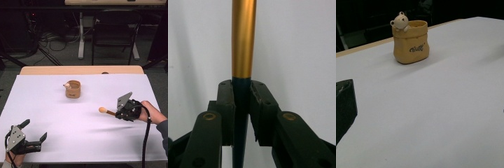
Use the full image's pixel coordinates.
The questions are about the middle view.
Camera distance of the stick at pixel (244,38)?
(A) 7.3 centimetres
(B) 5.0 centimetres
A
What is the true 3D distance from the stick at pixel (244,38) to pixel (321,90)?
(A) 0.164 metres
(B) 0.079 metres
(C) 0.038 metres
A
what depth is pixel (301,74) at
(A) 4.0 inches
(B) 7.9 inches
B
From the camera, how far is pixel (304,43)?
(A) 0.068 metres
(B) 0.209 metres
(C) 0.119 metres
B
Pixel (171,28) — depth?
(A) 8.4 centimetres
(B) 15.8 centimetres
B
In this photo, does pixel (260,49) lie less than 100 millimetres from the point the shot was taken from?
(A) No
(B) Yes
A
